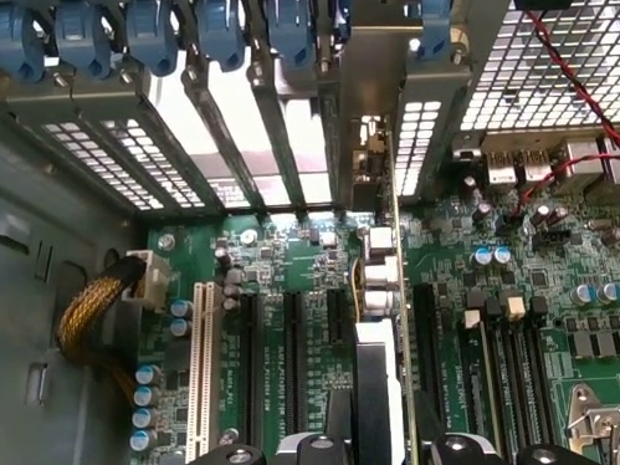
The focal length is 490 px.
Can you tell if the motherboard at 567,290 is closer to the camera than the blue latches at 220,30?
No.
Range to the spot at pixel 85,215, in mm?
211mm.
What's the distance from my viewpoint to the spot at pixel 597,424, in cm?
20.2cm.
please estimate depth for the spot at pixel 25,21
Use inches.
5.6in.
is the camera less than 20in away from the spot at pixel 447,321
Yes.
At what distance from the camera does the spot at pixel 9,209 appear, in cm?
16.6cm.
